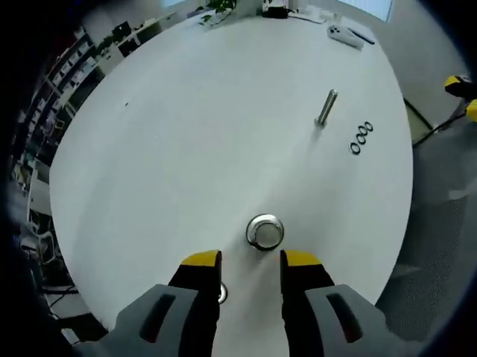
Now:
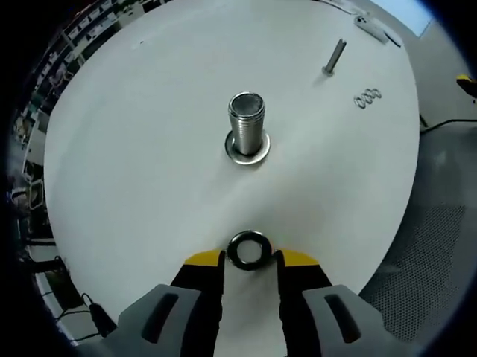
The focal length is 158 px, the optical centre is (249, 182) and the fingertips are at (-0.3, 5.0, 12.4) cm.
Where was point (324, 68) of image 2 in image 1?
[316, 120]
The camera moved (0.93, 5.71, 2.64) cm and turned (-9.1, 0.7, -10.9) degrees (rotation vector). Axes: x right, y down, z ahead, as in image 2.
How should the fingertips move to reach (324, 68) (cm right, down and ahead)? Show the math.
In image 1: (316, 120)
Lens distortion: too large to triangulate
Depth ≈ 15.5 cm
Right of the camera ≈ 10.2 cm
Down from the camera ≈ -15.5 cm
From the fingertips = (right, down, depth) − fingertips = (10.2, -15.5, 15.5) − (-0.3, 5.0, 12.4) = (10.5, -20.5, 3.1) cm
Would closing now pinch that exact spot? no
